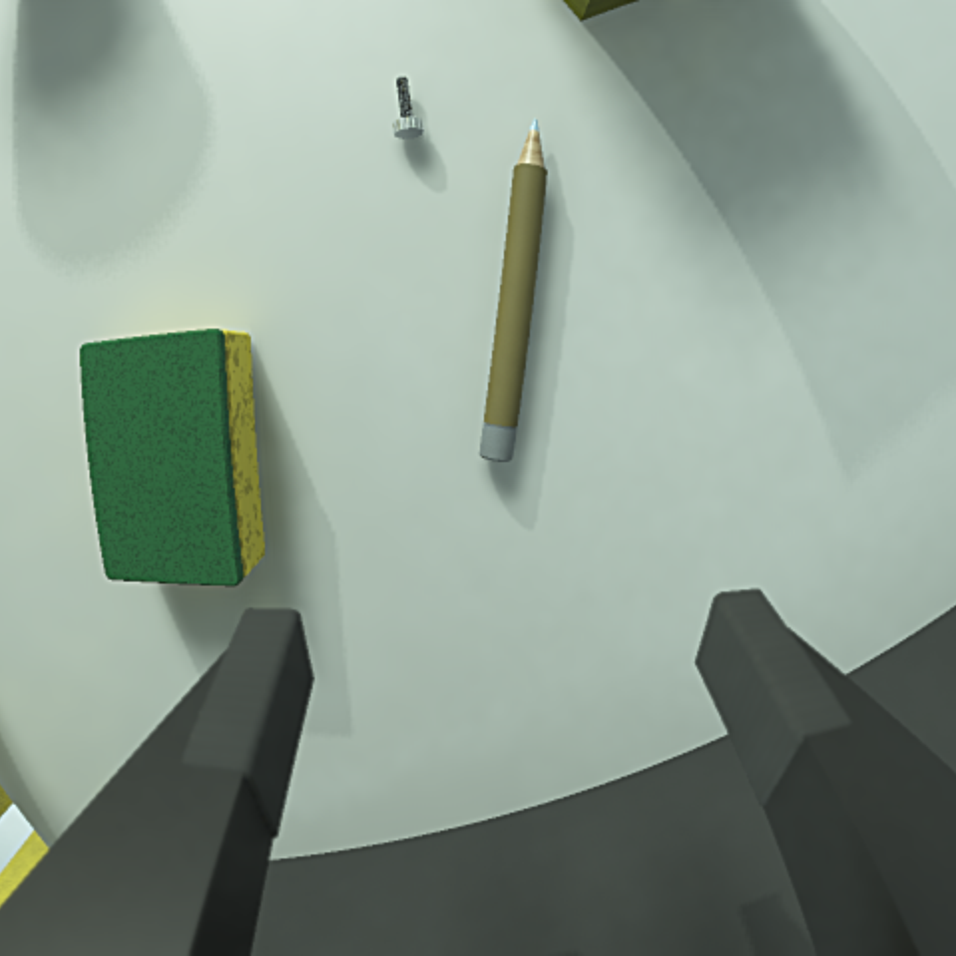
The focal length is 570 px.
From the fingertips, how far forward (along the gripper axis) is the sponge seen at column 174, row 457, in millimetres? 110 millimetres
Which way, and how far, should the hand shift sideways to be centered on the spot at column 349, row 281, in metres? left: 0.05 metres
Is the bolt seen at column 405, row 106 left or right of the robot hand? left
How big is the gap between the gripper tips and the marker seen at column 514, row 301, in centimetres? 15 centimetres
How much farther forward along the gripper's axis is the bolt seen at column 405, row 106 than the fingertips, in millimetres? 167 millimetres
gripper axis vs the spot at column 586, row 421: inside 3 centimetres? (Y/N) N
